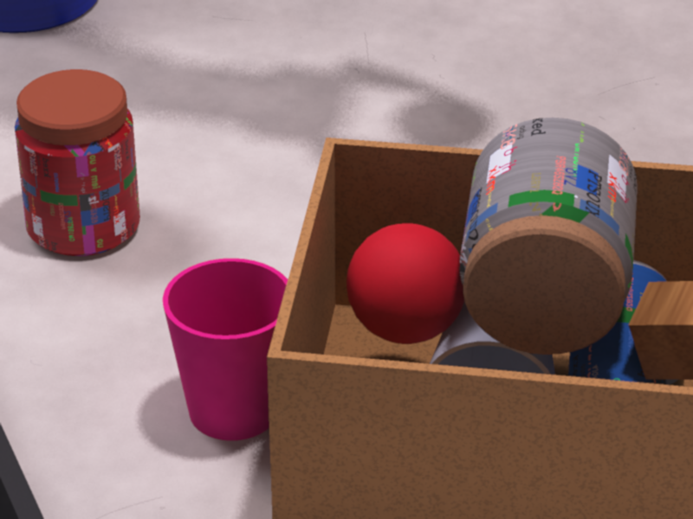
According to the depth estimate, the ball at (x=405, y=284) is 1147 mm from the camera.
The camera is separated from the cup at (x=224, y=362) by 1153 mm.
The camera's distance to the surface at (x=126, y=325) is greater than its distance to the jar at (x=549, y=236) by 206 mm.
